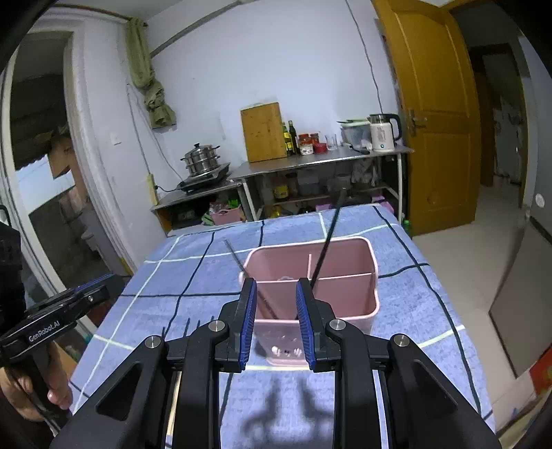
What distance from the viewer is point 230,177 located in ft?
4.25

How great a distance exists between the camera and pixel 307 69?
124.6cm

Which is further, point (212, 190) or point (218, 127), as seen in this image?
point (218, 127)

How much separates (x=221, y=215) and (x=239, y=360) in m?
1.36

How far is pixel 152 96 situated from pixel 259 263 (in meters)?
1.76

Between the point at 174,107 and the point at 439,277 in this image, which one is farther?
the point at 174,107

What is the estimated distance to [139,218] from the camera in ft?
4.14

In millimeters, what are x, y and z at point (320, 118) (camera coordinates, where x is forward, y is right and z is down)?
(1428, 350, -865)

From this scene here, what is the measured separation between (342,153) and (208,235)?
1.02 meters

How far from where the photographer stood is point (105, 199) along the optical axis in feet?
3.37

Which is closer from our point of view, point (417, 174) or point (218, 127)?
point (417, 174)

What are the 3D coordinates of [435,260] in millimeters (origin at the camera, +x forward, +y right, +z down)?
(1145, 1113, 193)

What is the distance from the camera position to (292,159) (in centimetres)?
139.8

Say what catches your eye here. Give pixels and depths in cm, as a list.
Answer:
- pink plastic utensil caddy (371,293): 20.9 cm

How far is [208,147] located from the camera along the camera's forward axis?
135.8 cm

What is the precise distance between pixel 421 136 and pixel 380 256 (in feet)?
4.05

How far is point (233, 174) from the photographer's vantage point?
4.414 feet

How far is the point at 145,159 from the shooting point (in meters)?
1.32
